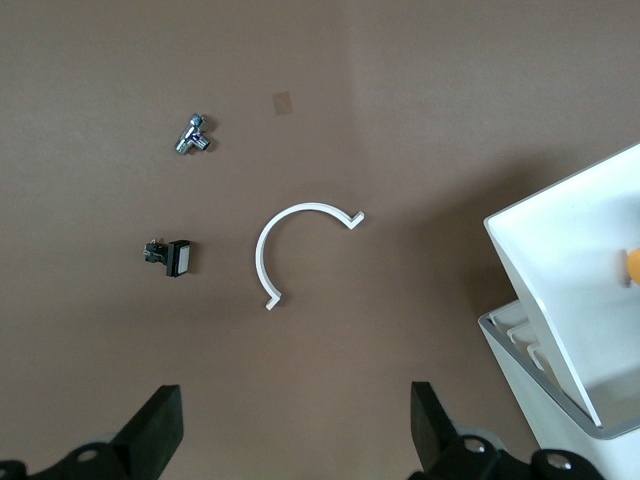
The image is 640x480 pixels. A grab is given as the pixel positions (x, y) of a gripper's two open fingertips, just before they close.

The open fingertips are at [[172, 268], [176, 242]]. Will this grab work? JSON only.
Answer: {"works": false, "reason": "too_narrow"}

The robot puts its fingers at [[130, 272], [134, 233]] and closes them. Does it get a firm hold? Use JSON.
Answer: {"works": false, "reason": "misses"}

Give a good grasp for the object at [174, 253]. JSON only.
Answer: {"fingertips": [[170, 279], [179, 230]]}

